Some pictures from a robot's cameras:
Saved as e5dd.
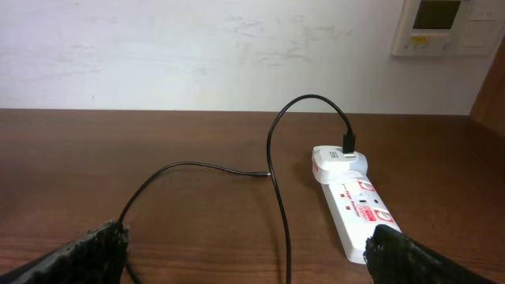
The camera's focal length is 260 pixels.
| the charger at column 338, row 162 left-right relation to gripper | right |
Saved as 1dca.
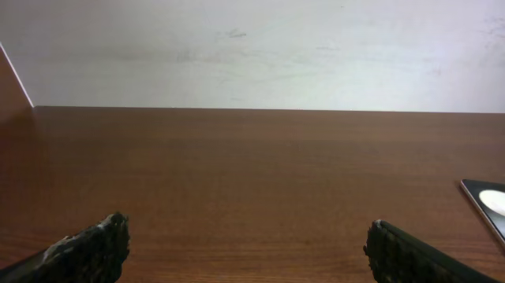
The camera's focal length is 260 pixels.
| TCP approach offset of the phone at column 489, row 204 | 19.8 cm |
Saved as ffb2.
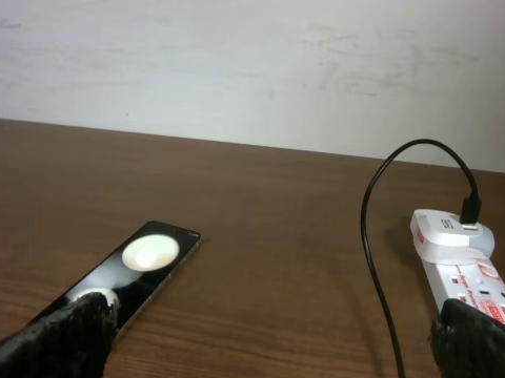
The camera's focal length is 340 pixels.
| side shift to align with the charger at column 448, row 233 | right: 16.5 cm |
